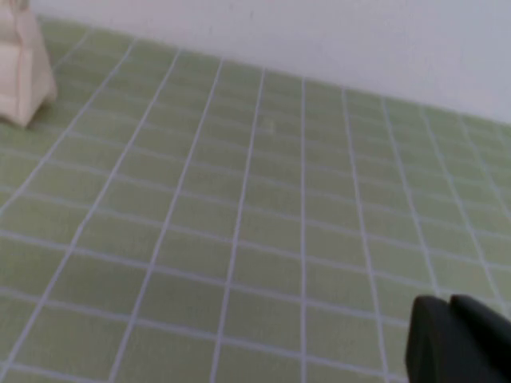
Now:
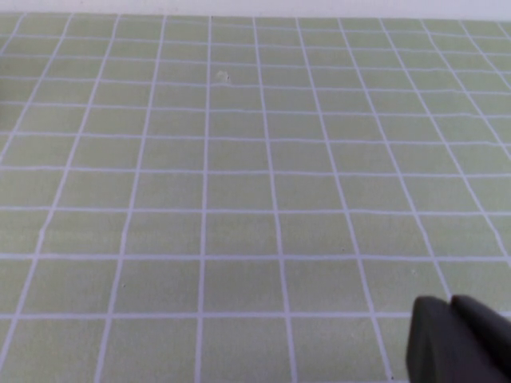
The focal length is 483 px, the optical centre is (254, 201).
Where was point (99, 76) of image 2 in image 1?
[154, 99]
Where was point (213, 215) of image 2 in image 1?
[243, 248]
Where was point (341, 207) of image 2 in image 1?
[365, 268]
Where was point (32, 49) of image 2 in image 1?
[95, 61]
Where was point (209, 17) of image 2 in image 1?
[263, 69]
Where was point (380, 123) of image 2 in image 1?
[410, 198]
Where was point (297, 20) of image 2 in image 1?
[343, 90]
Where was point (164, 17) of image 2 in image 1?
[222, 60]
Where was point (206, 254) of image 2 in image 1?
[232, 282]
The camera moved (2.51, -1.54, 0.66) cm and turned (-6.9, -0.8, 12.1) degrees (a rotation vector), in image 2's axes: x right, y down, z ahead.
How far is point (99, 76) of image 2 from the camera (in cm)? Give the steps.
In image 1: (154, 99)
Lens distortion: small
Corrected for the turn = (154, 99) rotated by (6.9, 0.8, -12.1) degrees = (132, 61)
Disparity in x = 132 - 99 = 33 px
Pixels from centre = 132 - 254 = -122 px
Depth = (focal length * move right - pixels from centre * move ahead) / disparity = (483 * 2.51 - (-122) * 0.66) / 33 = (1212.33 - (-80.52)) / 33 = 1292.85 / 33 = 39.2 cm
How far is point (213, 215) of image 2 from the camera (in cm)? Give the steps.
In image 1: (243, 248)
Lens distortion: small
Corrected for the turn = (243, 248) rotated by (6.9, 0.8, -12.1) degrees = (254, 191)
Disparity in x = 254 - 213 = 41 px
Pixels from centre = 254 - 254 = 0 px
Depth = (focal length * move right - pixels from centre * move ahead) / disparity = (483 * 2.51 - 0 * 0.66) / 41 = (1212.33 - 0) / 41 = 1212.33 / 41 = 29.6 cm
